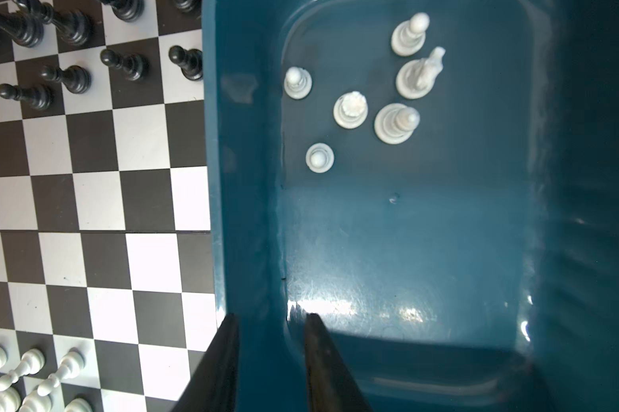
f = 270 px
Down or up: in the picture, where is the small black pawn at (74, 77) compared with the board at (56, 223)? up
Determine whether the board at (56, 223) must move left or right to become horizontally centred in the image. right
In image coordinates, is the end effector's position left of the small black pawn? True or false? false
